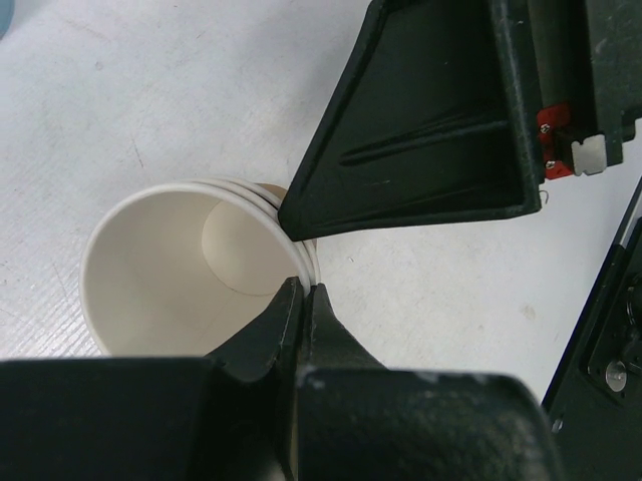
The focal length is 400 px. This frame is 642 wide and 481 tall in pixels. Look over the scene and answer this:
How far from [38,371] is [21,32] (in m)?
0.283

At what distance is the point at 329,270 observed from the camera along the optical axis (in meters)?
0.285

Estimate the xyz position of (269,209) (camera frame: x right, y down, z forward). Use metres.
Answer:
(-0.018, -0.012, 0.140)

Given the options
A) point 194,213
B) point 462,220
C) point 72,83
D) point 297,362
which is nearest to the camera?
point 297,362

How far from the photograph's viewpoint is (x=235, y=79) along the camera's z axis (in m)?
0.274

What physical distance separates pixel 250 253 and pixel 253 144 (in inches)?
4.00

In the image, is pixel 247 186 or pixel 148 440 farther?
pixel 247 186

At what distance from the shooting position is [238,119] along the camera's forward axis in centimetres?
27.2

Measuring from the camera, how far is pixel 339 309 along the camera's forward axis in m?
0.284

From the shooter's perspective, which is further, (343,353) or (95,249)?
(95,249)

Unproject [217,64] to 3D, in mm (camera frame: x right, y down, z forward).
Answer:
(-70, -124, 270)

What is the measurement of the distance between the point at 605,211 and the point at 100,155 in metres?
0.458

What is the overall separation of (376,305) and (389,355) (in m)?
0.039

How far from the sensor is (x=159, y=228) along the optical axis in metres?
0.169

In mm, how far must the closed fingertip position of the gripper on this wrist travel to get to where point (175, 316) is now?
70

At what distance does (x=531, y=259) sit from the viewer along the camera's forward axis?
358 mm

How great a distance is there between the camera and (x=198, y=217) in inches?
7.52

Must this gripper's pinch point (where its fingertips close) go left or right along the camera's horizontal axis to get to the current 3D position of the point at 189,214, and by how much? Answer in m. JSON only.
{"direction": "left", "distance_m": 0.055}

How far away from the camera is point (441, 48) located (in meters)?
0.098

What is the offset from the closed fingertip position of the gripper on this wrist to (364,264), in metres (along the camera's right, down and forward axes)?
(0.039, -0.003, 0.146)

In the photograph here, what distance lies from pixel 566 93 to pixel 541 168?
0.72 inches

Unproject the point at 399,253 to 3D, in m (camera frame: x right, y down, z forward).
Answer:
(0.063, 0.006, 0.308)

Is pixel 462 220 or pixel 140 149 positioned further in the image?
pixel 140 149

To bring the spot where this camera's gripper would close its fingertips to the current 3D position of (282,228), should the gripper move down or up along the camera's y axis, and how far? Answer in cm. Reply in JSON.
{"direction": "up", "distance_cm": 2.3}

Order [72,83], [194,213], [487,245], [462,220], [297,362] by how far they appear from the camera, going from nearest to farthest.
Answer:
[297,362]
[462,220]
[194,213]
[72,83]
[487,245]

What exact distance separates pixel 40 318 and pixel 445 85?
237 mm

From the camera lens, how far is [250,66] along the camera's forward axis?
0.279 meters
